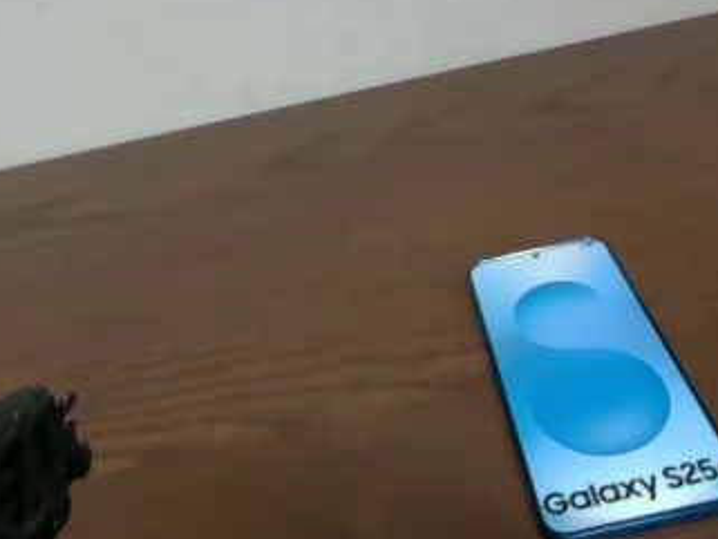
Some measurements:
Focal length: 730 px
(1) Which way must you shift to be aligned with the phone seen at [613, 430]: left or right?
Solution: right
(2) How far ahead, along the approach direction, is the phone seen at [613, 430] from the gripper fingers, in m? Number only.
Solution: 0.134
